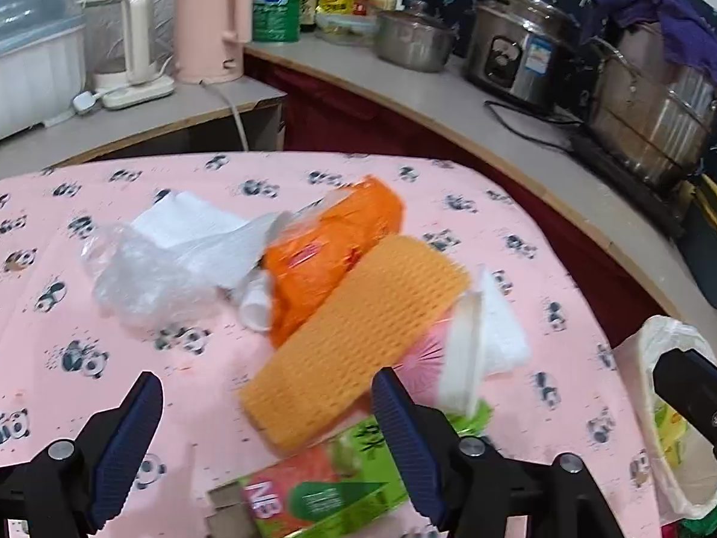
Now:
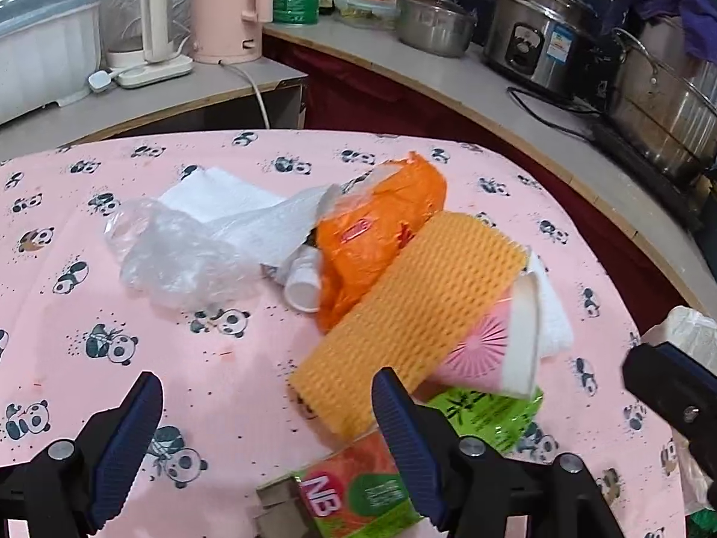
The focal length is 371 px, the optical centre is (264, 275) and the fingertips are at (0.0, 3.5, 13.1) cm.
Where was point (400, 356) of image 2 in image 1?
[336, 374]
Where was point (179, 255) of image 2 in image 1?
[141, 279]
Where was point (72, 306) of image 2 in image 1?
[51, 323]
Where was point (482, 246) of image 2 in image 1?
[423, 268]
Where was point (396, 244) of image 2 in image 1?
[344, 267]
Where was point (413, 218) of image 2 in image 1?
[363, 241]
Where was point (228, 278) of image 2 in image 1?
[184, 300]
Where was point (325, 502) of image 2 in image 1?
[267, 506]
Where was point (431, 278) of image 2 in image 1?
[371, 300]
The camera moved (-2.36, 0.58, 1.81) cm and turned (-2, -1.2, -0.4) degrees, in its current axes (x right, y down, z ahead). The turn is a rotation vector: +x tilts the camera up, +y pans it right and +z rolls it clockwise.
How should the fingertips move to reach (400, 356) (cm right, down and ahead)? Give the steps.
Match in image 1: (336, 374)
Lens distortion: too large to triangulate
Depth: about 16.4 cm
Right of the camera: about 6.4 cm
Down from the camera: about 3.8 cm
From the fingertips = (right, down, depth) - fingertips = (6.4, 3.8, 16.4) - (0.0, 3.5, 13.1) = (6.4, 0.3, 3.3) cm
Between the fingers? no
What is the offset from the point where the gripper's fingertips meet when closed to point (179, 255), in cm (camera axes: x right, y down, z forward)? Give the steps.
Match in image 1: (141, 279)
Lens distortion: too large to triangulate
Depth: about 20.2 cm
Right of the camera = (x - centre x) * depth / focal length = (179 - 264) * 20.2 / 371 = -4.6 cm
Down from the camera = (y - centre y) * depth / focal length = (255 - 275) * 20.2 / 371 = -1.1 cm
From the fingertips = (right, down, depth) - fingertips = (-4.6, -1.1, 20.2) - (0.0, 3.5, 13.1) = (-4.6, -4.6, 7.1) cm
Between the fingers? no
